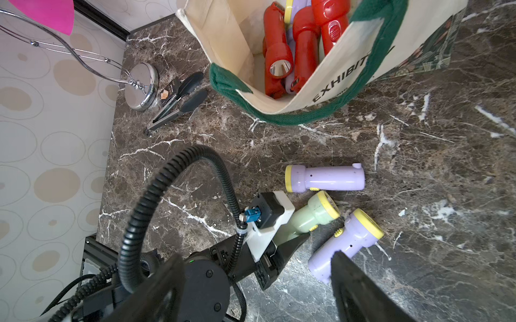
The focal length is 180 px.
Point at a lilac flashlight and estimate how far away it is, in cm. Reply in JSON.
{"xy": [328, 178], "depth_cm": 28.8}
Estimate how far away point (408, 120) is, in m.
0.279
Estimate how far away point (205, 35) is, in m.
0.211
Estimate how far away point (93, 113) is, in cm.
65.1
